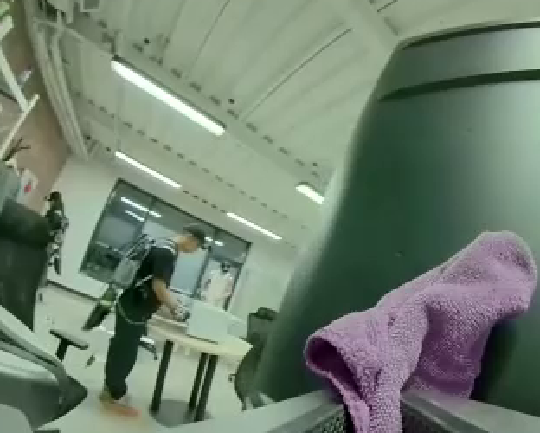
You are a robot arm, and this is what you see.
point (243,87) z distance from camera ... 2.56 metres
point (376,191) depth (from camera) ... 0.20 metres
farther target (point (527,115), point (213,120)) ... point (213,120)
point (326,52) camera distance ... 1.81 metres
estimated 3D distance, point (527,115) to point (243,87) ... 2.73 metres
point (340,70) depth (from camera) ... 1.88 metres
